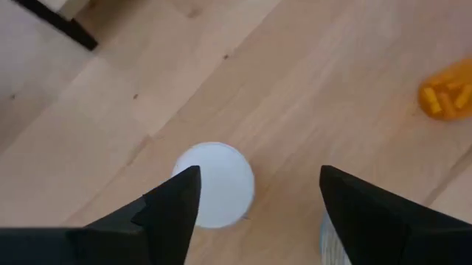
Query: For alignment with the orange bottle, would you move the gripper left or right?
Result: Pretty sure it's right.
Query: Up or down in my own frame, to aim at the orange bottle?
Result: Move up in the image.
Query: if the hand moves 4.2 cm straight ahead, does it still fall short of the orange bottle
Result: yes
